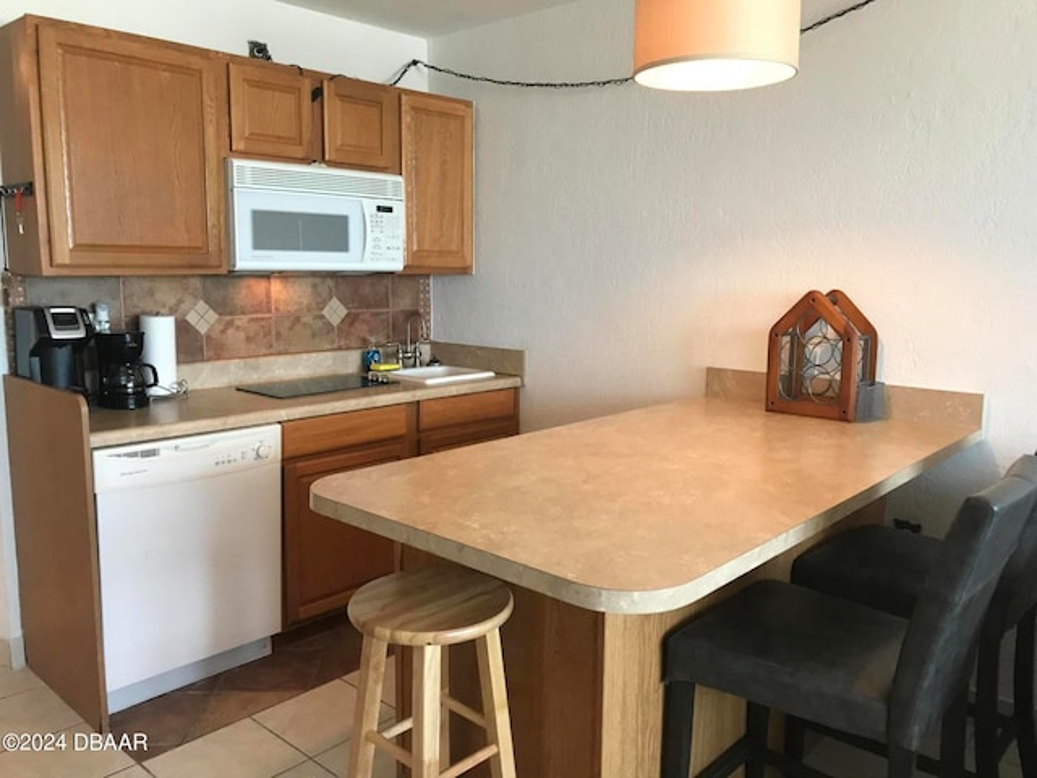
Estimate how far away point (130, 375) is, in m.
2.732
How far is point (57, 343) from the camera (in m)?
2.621
